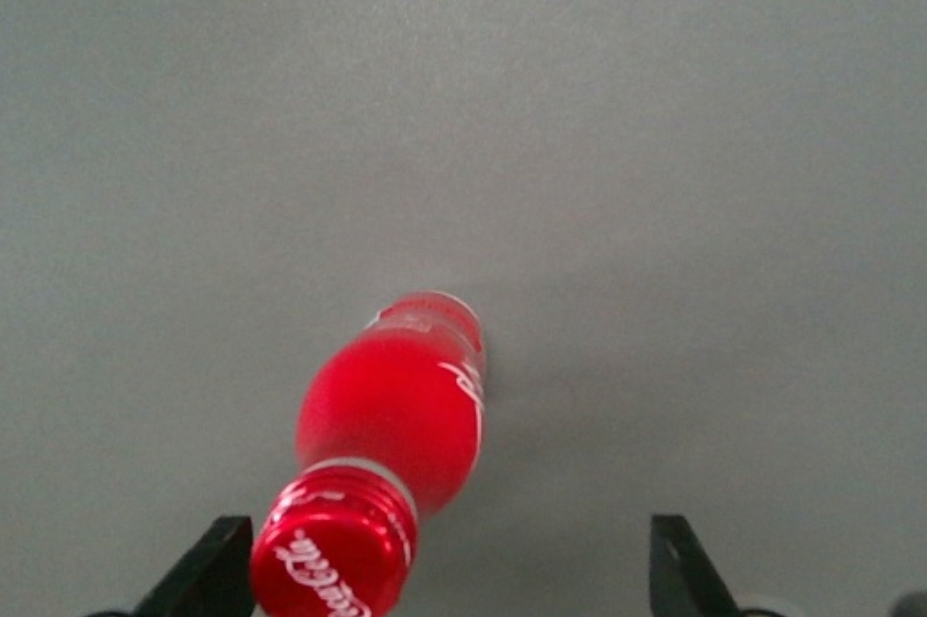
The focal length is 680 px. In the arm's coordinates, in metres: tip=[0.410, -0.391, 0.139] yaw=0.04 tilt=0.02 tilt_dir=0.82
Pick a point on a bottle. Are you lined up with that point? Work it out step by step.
Bottle: at (395, 418)
Spot straight below the gripper: (446, 515)
Gap right in the image: about -0.010 m
Gap up in the image: about 0.025 m
Image right, in the arm's axes = (cos(yaw), sin(yaw)) = (cos(0.04), sin(0.04)) = (0.999, 0.040)
Image up, in the arm's axes = (-sin(yaw), cos(yaw)) = (-0.040, 0.999)
Move = gap right * image right + gap up * image up = -0.010 * (0.999, 0.040) + 0.025 * (-0.040, 0.999) = (-0.011, 0.025) m
New position = tip + move = (0.410, -0.391) + (-0.011, 0.025) = (0.399, -0.366) m
Distance to move = sqrt((-0.011)^2 + 0.025^2) = 0.027 m
Lined up (within 0.02 m)? 0.027 >= 0.02, so no
